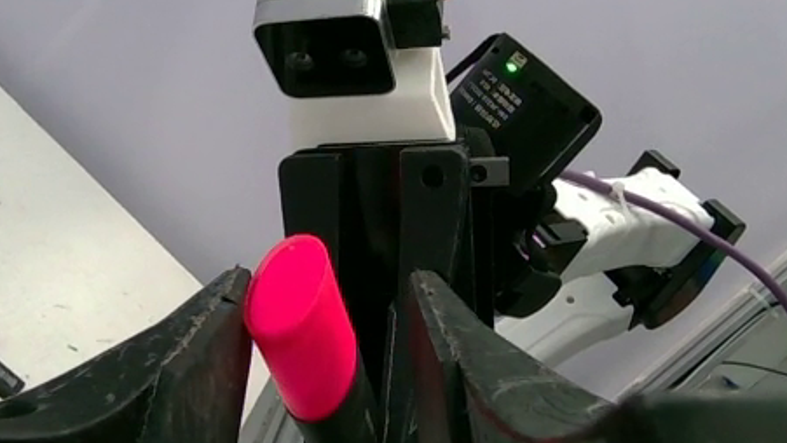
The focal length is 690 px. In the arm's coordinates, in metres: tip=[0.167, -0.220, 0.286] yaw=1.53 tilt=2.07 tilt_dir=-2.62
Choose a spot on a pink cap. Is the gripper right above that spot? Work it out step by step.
Pink cap: pixel (294, 313)
Spot straight below the gripper: (328, 284)
Offset right in the picture ≈ -0.004 m
Offset up in the picture ≈ -0.020 m
Picture right, in the arm's axes = (cos(yaw), sin(yaw)) = (cos(1.53), sin(1.53)) = (0.041, 0.999)
Picture up, in the arm's axes = (-sin(yaw), cos(yaw)) = (-0.999, 0.041)
Move = offset right × picture right + offset up × picture up = -0.004 × (0.041, 0.999) + (-0.020) × (-0.999, 0.041) = (0.020, -0.005) m
Goal = tip + move = (0.167, -0.220) + (0.020, -0.005) = (0.187, -0.225) m
Length of the move = √(0.020² + (-0.005)²) = 0.021 m
Lined up (within 0.02 m)? 0.021 ≥ 0.02, so no
